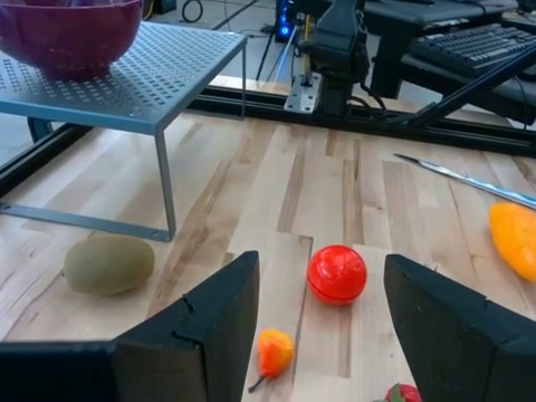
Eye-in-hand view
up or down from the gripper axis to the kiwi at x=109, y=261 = down
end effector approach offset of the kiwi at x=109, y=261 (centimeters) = 16.6
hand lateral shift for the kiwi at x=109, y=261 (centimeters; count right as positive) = -15.9
